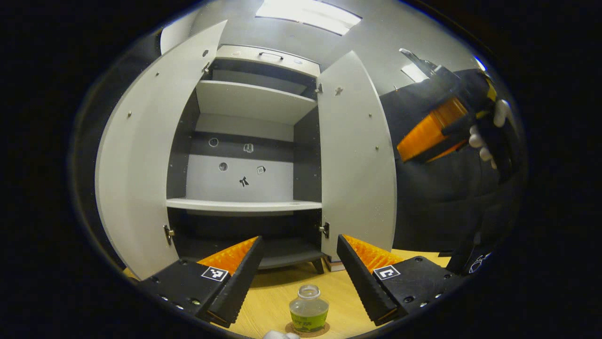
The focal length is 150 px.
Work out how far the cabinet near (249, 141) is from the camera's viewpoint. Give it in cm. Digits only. 63.4
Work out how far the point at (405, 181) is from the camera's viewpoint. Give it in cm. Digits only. 92.8
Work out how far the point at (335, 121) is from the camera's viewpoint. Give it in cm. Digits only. 43.1
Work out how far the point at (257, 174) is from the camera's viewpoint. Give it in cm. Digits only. 63.3
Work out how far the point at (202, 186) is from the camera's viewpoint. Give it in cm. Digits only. 51.0
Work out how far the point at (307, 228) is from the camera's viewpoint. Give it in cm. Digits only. 52.7
